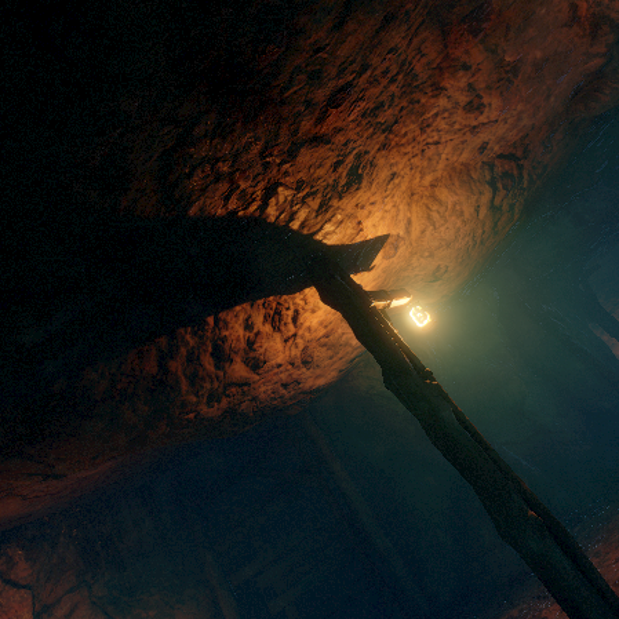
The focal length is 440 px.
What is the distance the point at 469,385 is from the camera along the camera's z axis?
40.3ft

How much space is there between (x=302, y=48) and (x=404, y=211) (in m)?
4.48

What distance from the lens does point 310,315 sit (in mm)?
7230

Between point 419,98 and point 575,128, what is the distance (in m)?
4.18

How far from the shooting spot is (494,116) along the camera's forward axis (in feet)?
20.7

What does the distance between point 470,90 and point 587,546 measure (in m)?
7.18

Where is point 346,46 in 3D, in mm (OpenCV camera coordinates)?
(291, -2103, 3345)

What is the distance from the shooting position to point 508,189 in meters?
8.05

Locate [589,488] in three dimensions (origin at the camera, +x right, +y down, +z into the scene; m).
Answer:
(5.88, 3.72, 10.74)

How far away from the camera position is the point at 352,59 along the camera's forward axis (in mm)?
3518

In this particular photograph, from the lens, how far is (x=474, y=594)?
30.2 feet

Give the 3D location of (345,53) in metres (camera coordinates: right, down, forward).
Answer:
(0.28, -2.07, 3.39)

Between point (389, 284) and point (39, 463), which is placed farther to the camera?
point (389, 284)

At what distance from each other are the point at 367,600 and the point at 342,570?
73cm

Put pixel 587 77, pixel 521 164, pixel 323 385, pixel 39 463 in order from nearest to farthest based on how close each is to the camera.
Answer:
1. pixel 39 463
2. pixel 587 77
3. pixel 521 164
4. pixel 323 385

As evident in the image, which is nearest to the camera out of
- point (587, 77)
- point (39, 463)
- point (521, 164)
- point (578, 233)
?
point (39, 463)

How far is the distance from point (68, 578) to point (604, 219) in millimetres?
16172

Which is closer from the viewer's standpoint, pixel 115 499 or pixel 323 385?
pixel 323 385

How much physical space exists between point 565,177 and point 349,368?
676 centimetres

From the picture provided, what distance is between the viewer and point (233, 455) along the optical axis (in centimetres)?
1160

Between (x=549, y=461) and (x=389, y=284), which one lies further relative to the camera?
(x=549, y=461)

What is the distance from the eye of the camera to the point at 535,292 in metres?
14.8

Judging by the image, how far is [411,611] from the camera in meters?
9.70
